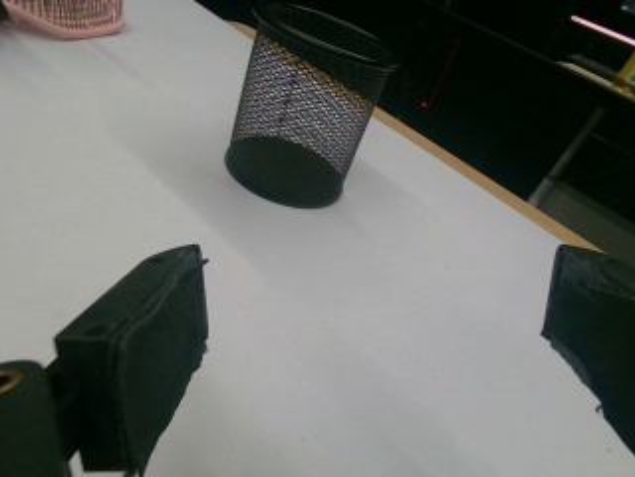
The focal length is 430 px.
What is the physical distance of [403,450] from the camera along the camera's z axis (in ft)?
0.528

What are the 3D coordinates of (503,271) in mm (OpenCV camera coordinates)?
(130, 23, 293)

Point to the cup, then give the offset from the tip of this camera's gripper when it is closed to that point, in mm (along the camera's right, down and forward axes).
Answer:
(308, 120), offset (-19, -74, 129)

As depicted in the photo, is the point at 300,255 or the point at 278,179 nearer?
the point at 300,255

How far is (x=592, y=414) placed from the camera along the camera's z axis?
20.7 cm

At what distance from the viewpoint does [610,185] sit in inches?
57.29

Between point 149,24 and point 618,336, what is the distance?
1.691 ft

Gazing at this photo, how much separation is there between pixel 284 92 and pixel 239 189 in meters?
0.067

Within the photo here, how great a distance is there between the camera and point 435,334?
0.218 meters

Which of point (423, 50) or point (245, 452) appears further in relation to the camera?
point (423, 50)

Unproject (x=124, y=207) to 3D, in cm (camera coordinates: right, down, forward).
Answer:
(-9.7, -1.6, 22.2)

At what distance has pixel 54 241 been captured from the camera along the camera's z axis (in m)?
0.191

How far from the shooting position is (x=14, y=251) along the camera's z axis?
180 mm

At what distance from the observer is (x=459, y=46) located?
1.765m

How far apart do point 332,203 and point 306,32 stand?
0.361 ft

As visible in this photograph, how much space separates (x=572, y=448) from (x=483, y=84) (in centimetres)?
176.9

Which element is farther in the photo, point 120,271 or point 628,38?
point 628,38

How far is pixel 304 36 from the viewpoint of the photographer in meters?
0.214
